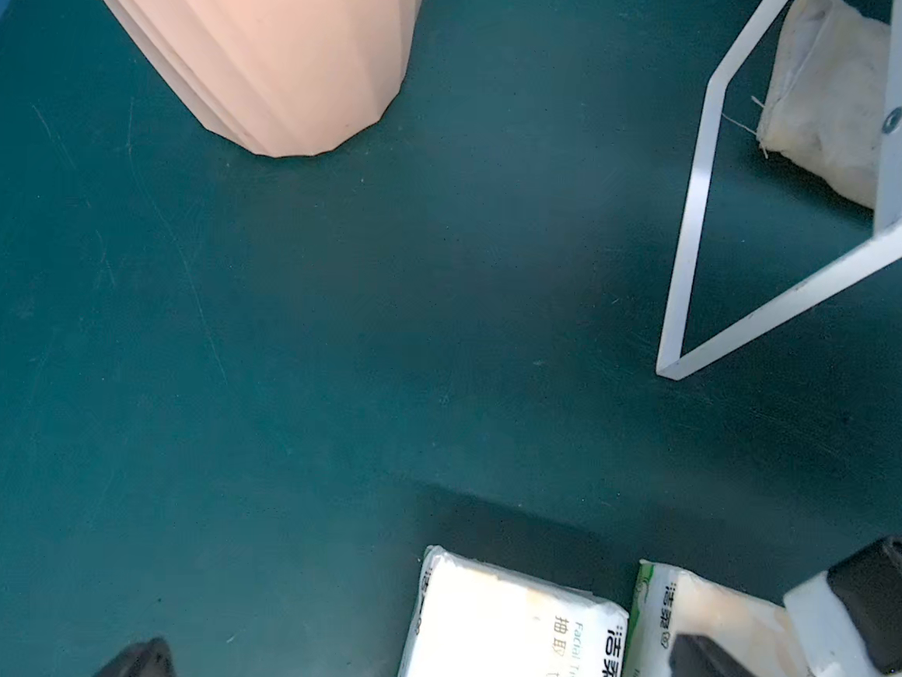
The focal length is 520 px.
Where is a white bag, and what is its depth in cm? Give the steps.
Pixel: (827, 98)
Edges: (813, 173), (855, 8)
Span in the image = √((855 - 813)² + (173 - 8)²) = 170 px
True span ≈ 11.1 cm
Distance from the camera = focal length · true span / span in the image = 520 · 11.1 / 170 = 34.0 cm
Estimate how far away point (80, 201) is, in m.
0.31
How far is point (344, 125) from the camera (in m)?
0.30
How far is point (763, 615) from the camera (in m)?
0.22
